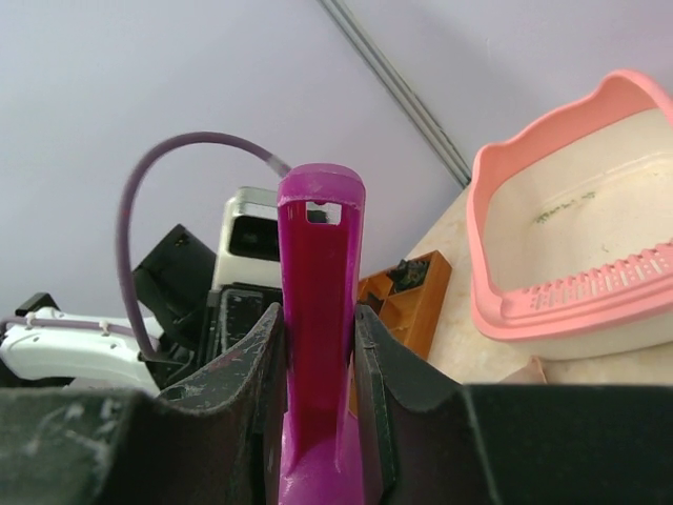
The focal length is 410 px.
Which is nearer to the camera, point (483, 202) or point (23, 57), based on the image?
point (483, 202)

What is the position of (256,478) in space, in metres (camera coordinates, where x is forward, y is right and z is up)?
(0.067, -0.013, -0.036)

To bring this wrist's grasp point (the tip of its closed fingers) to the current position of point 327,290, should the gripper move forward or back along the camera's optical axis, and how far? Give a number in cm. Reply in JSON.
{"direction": "back", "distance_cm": 3.0}

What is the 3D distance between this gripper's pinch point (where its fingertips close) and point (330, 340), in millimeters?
22

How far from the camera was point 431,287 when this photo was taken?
2.247ft

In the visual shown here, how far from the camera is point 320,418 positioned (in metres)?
0.145

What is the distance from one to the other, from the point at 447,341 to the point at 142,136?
24.96 inches

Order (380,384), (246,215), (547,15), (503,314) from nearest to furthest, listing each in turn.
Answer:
(380,384), (246,215), (503,314), (547,15)

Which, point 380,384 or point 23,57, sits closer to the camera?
point 380,384

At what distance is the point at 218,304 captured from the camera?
0.246 m

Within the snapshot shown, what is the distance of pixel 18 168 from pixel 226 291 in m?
0.649

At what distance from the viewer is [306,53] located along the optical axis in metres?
0.855

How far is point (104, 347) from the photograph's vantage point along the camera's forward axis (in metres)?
0.389

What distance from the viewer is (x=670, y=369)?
37.4 centimetres

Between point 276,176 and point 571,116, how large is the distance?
0.533 meters

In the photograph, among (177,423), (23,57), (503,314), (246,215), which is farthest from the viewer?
(23,57)

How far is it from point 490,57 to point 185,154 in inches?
22.81

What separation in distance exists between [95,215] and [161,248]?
522mm

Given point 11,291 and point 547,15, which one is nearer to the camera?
point 547,15

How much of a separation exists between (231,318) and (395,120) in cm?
82.1

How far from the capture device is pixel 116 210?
738 mm

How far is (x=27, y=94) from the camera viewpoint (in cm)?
66.5

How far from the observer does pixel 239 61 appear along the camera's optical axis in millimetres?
801

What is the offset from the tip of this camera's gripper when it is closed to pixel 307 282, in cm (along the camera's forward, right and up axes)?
(-3.2, -0.4, 1.3)

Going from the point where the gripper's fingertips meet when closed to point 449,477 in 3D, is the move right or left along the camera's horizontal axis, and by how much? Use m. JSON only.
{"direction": "right", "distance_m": 0.016}

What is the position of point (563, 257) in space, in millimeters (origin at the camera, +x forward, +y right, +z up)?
(570, 316, -2)

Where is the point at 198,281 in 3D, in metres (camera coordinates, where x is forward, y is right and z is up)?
(0.309, -0.104, -0.019)
